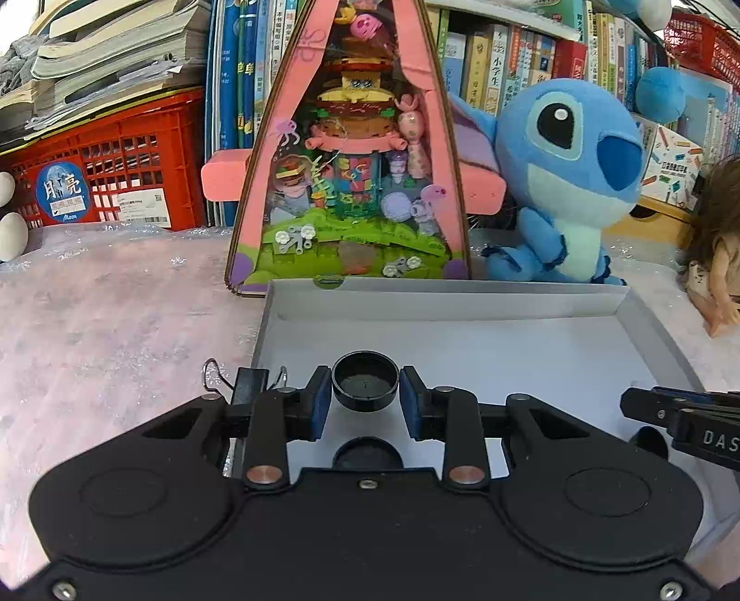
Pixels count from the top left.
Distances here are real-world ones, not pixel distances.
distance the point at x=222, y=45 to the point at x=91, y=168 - 18 centimetres.
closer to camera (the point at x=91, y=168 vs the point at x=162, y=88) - The point at x=162, y=88.
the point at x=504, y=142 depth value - 22 centimetres.
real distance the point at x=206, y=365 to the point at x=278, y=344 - 5 centimetres.
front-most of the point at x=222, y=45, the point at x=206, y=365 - The point at x=206, y=365.
